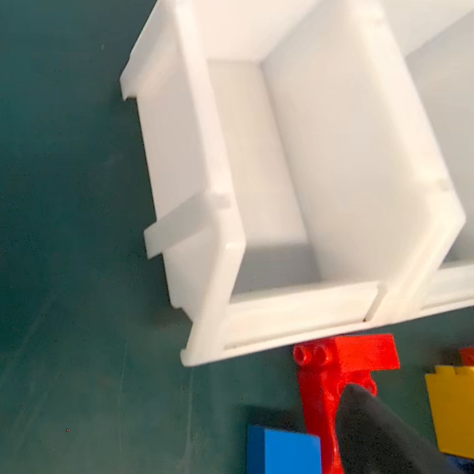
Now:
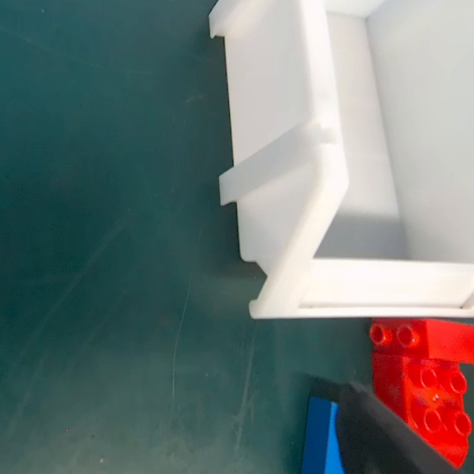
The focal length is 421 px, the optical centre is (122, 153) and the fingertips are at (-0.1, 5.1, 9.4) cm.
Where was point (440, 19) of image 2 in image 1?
[317, 67]
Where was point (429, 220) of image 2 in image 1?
[330, 243]
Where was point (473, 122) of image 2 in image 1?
[352, 156]
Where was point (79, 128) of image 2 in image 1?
[4, 204]
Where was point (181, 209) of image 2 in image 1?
[111, 267]
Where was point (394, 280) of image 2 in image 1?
[304, 308]
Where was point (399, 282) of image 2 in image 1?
[308, 309]
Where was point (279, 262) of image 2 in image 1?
[200, 311]
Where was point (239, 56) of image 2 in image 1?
[150, 116]
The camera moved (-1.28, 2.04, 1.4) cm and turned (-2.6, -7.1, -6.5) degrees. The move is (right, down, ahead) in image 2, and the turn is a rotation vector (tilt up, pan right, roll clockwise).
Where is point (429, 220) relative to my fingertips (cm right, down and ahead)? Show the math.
In image 1: (330, 243)
Lens distortion: small
Corrected for the turn = (330, 243) rotated by (2.6, 7.1, 6.5) degrees = (385, 256)
Shift in x = 385 − 429 = -44 px
Pixels from centre = 385 − 122 = 263 px
Depth = (focal length × move right − pixels from centre × move ahead) / shift = (421 × (-1.28) − 263 × 1.4) / (-44) = (-538.88 − 368.2) / (-44) = -907.08 / (-44) = 20.6 cm
Right of the camera ≈ 15.1 cm
Down from the camera ≈ 3.0 cm
From the fingertips = (right, down, depth) − fingertips = (15.1, 3.0, 20.6) − (-0.1, 5.1, 9.4) = (15.2, -2.1, 11.2) cm
Between the fingers? no
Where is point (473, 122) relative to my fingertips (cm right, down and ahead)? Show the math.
In image 1: (352, 156)
Lens distortion: small
Corrected for the turn = (352, 156) rotated by (2.6, 7.1, 6.5) degrees = (424, 168)
Shift in x = 424 − 473 = -49 px
Pixels from centre = 424 − 122 = 302 px
Depth = (focal length × move right − pixels from centre × move ahead) / shift = (421 × (-1.28) − 302 × 1.4) / (-49) = (-538.88 − 422.8) / (-49) = -961.68 / (-49) = 19.6 cm
Right of the camera = (x − centre x) × depth / focal length = (473 − 122) × 19.6 / 421 = 16.3 cm
Down from the camera = (y − centre y) × depth / focal length = (122 − 153) × 19.6 / 421 = -1.4 cm
From the fingertips = (right, down, depth) − fingertips = (16.3, -1.4, 19.6) − (-0.1, 5.1, 9.4) = (16.4, -6.5, 10.2) cm
Between the fingers? no
